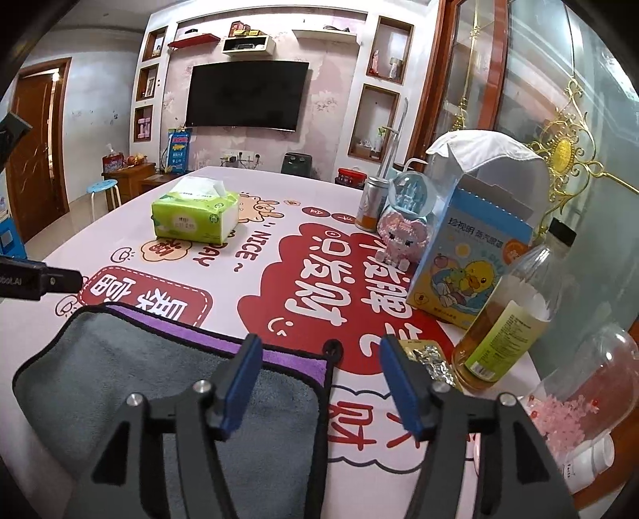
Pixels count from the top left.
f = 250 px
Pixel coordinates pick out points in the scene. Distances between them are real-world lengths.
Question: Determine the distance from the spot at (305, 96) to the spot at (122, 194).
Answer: 6.3 feet

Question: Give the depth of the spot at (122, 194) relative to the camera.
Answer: 5.5 feet

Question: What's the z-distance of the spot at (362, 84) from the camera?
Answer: 4.8 feet

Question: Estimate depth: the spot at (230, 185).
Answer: 2.1 feet

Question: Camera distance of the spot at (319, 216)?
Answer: 1.8 feet

